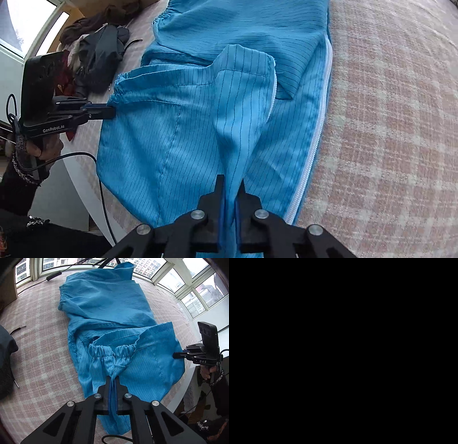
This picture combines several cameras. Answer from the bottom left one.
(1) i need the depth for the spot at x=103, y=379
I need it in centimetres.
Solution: 12.2
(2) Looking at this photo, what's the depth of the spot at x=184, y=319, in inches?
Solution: 21.7
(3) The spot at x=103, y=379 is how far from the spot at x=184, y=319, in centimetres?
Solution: 86.4
